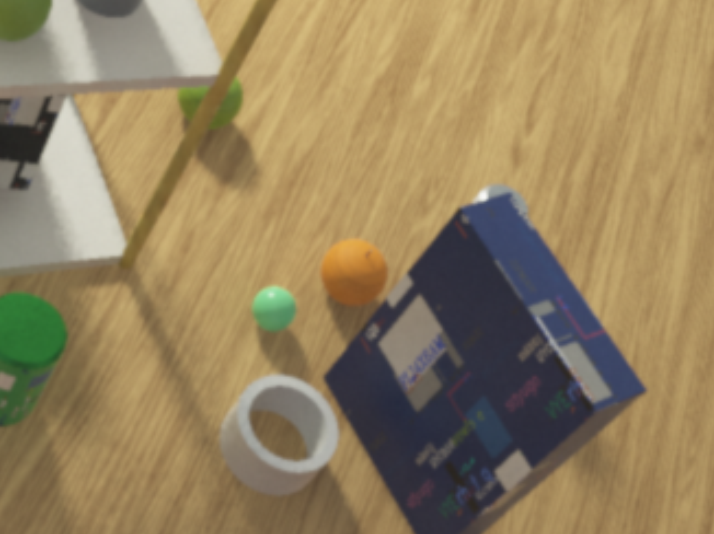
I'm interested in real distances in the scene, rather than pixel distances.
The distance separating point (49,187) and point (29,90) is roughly 0.30 meters.
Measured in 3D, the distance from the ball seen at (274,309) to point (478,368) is 0.24 meters.
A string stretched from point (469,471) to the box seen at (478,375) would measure 0.10 meters.
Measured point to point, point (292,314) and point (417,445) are 0.18 meters apart.
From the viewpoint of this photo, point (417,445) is 1.39 meters away.
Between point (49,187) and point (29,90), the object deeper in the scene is point (49,187).
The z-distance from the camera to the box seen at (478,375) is 1.30 meters.
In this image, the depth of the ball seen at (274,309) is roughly 1.46 meters.
